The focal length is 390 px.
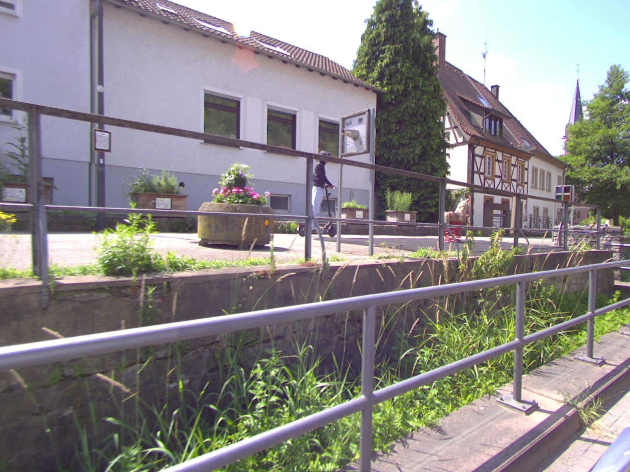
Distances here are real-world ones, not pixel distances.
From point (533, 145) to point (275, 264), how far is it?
97.7 ft

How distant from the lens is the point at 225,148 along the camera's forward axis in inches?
560

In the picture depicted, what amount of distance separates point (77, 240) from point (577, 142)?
136ft

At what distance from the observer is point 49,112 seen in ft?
7.59

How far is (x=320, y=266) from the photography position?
11.3ft

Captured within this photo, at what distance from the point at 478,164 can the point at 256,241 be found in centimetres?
2106

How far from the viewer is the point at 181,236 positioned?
620 cm

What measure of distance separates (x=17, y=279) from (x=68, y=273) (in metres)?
0.25

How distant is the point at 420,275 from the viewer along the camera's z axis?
4358mm

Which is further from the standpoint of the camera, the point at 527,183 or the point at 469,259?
the point at 527,183

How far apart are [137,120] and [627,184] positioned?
40813 mm

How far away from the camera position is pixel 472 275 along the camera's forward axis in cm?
461

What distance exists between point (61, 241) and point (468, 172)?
21.8m

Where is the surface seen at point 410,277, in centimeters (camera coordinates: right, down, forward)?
(105, 44, 424)

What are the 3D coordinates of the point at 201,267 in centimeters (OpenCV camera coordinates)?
(-87, 23, 302)

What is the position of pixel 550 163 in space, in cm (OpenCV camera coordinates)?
(1888, -556, 3069)

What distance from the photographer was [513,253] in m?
5.70

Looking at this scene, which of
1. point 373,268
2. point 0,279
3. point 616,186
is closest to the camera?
point 0,279

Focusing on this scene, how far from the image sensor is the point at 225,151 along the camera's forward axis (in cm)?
1423

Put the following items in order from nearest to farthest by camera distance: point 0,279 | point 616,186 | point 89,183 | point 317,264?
point 0,279
point 317,264
point 89,183
point 616,186

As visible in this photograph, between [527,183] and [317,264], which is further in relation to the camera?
[527,183]

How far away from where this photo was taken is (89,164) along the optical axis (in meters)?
11.8

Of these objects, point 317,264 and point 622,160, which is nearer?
point 317,264
